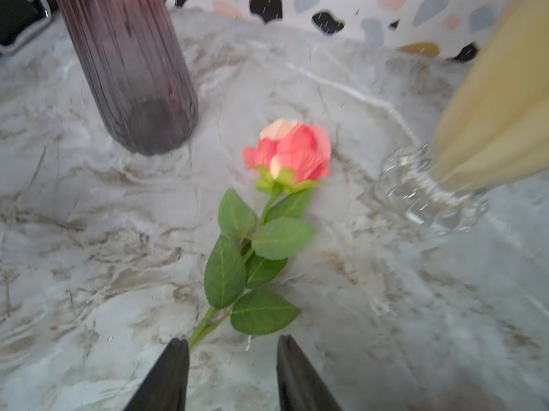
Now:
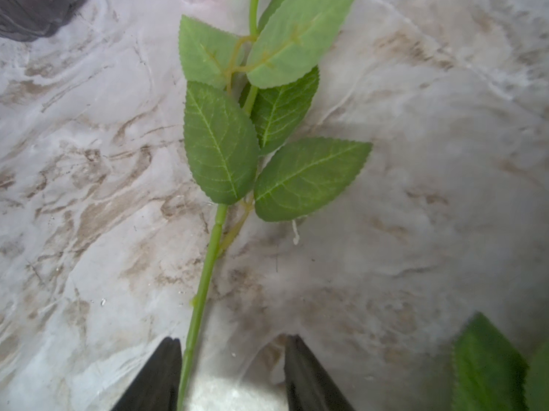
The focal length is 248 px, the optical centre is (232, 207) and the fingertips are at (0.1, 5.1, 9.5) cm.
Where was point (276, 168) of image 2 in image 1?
[250, 300]
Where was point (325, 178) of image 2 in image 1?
[272, 319]
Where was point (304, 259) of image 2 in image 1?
[248, 362]
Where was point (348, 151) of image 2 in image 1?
[288, 308]
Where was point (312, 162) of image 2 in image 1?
[268, 306]
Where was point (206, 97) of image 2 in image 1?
[227, 246]
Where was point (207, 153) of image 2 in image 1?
[216, 275]
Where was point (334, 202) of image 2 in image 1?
[275, 333]
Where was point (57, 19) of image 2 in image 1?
[157, 151]
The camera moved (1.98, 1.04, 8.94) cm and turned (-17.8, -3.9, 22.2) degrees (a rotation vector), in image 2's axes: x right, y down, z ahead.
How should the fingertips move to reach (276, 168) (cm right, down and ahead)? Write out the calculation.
In image 1: (250, 300)
Lens distortion: small, but non-square pixels can throw off triangulation
Estimated depth ≈ 11.0 cm
Right of the camera = (x - centre x) × depth / focal length = (276 - 232) × 11.0 / 248 = 2.0 cm
Down from the camera = (y - centre y) × depth / focal length = (168 - 207) × 11.0 / 248 = -1.7 cm
From the fingertips = (right, down, depth) - fingertips = (2.0, -1.7, 11.0) - (0.1, 5.1, 9.5) = (1.9, -6.8, 1.5) cm
Between the fingers? no
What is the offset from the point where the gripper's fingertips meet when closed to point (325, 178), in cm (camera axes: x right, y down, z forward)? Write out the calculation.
In image 1: (272, 319)
Lens distortion: small, but non-square pixels can throw off triangulation
Estimated depth ≈ 9.6 cm
Right of the camera = (x - centre x) × depth / focal length = (325 - 232) × 9.6 / 248 = 3.6 cm
Down from the camera = (y - centre y) × depth / focal length = (178 - 207) × 9.6 / 248 = -1.1 cm
From the fingertips = (right, down, depth) - fingertips = (3.6, -1.1, 9.6) - (0.1, 5.1, 9.5) = (3.5, -6.2, 0.1) cm
Between the fingers? no
